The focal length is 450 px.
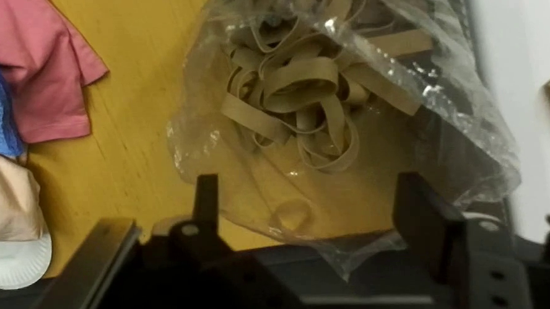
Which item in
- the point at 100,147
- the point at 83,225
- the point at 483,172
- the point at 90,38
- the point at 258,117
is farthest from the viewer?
the point at 83,225

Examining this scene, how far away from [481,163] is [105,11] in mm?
360

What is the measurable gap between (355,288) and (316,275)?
0.152 ft

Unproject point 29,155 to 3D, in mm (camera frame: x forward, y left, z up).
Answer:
(508, 288, -1)

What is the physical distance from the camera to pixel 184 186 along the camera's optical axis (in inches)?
19.76

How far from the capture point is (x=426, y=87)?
172mm

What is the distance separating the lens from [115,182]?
20.20 inches

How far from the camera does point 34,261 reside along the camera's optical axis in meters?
0.576

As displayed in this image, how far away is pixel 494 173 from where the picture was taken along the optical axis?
0.191 meters

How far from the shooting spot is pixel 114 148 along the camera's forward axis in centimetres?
49.1

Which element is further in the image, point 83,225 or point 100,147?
point 83,225

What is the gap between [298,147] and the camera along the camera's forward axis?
0.285 meters

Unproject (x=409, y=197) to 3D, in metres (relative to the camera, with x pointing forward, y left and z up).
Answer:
(0.152, -0.043, -0.014)

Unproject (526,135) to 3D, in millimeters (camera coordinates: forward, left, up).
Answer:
(267, -139, 11)

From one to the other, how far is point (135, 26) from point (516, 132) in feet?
1.075

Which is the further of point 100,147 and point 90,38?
point 100,147

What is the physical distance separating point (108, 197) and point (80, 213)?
50 millimetres

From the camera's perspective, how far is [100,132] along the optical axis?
48.4 cm

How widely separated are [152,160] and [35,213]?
0.143 metres

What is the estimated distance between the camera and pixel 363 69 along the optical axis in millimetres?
252

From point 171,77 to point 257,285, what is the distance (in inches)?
15.08

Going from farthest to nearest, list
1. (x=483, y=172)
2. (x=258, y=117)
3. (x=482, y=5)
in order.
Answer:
(x=258, y=117)
(x=482, y=5)
(x=483, y=172)

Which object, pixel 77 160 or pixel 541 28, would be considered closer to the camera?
pixel 541 28
